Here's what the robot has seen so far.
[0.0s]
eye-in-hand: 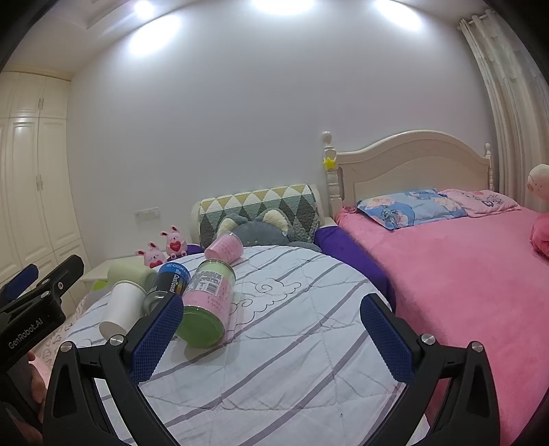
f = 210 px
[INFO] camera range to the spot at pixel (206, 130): 116.3 cm
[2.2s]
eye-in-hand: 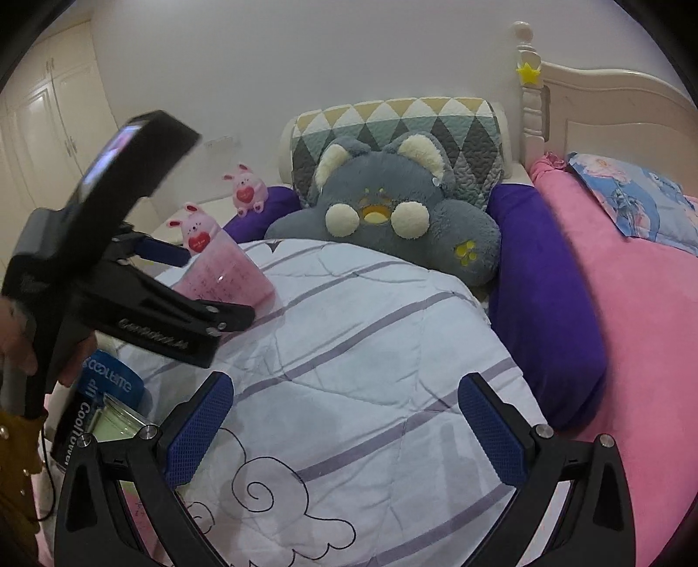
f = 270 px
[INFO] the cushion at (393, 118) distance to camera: 65.2 cm
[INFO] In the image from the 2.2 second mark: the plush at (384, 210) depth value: 63.4 cm
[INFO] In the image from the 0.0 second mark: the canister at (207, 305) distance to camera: 21.8 cm
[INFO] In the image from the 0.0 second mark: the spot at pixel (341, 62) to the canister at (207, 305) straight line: 152.6 cm
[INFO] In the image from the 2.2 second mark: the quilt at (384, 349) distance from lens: 16.4 cm
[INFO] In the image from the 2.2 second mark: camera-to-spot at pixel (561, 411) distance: 27.1 cm
